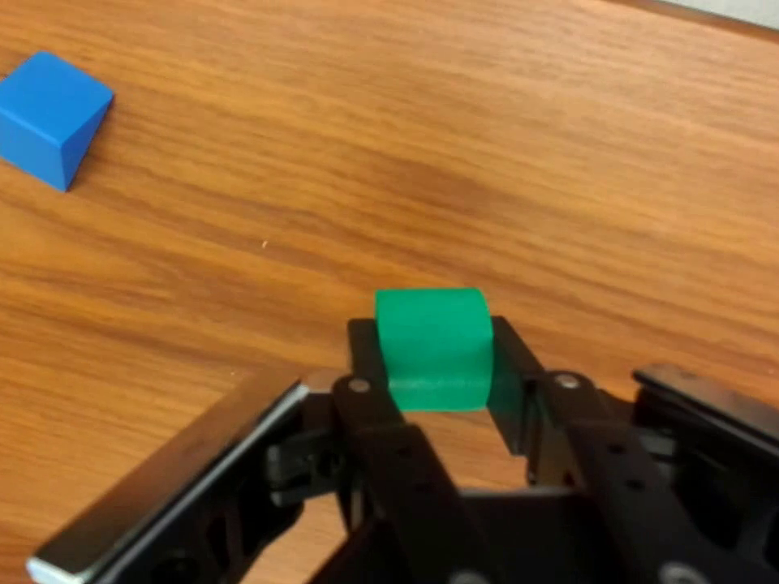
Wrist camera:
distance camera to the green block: 15 cm.
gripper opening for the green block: 3 cm.
